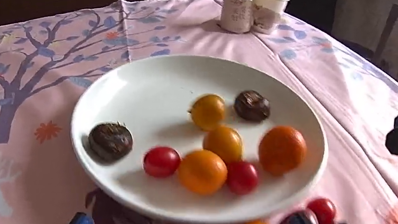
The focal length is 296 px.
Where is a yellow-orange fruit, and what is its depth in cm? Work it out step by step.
Position in the image: (207, 111)
Endpoints: (195, 124), (221, 98)
Span in the image = √((221 - 195)² + (124 - 98)²) = 37 px
Actual span ≈ 4.0 cm
Depth = focal length · actual span / span in the image = 296 · 4.0 / 37 = 32.0 cm
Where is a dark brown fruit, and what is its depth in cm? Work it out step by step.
Position in the image: (110, 137)
Endpoints: (97, 125), (121, 159)
Span in the image = √((121 - 97)² + (159 - 125)²) = 42 px
Actual span ≈ 3.8 cm
Depth = focal length · actual span / span in the image = 296 · 3.8 / 42 = 26.8 cm
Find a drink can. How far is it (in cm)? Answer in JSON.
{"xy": [237, 8], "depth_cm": 53.0}
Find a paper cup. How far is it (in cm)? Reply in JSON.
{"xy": [270, 9], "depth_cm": 53.8}
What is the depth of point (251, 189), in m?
0.238
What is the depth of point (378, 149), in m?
0.324
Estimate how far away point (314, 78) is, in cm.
44.2
